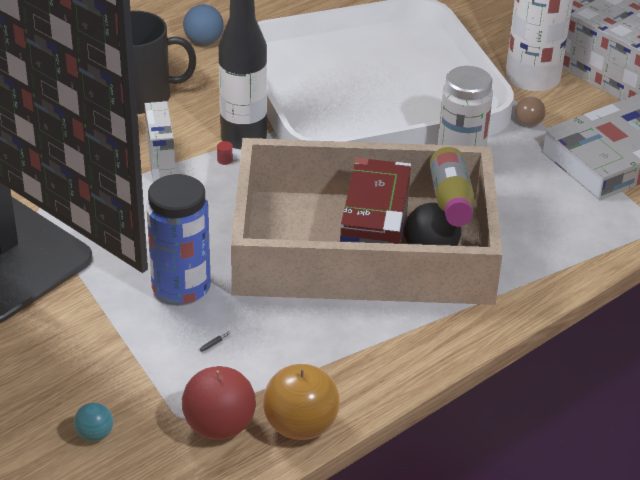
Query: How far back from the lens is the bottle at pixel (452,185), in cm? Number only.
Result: 167
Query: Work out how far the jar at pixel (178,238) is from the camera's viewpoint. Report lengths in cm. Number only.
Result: 159
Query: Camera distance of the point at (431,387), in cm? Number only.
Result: 157
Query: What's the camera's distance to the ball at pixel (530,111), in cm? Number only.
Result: 191
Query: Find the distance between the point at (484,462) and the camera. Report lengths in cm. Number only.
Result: 272
